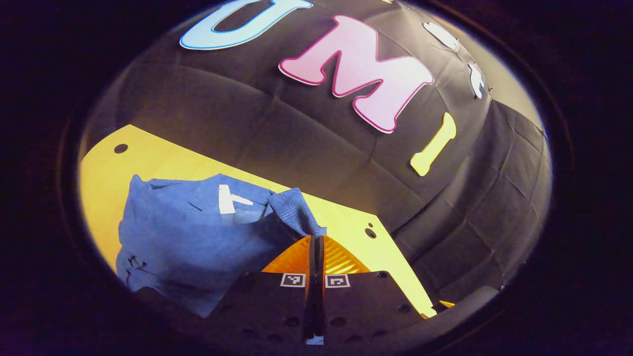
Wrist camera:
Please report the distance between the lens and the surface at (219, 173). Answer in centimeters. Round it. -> about 33 cm
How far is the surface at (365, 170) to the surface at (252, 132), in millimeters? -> about 356 mm
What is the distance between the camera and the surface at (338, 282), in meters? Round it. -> about 0.07 m
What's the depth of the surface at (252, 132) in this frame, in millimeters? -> about 365 mm
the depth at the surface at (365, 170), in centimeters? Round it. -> about 49 cm
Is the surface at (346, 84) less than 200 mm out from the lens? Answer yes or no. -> no
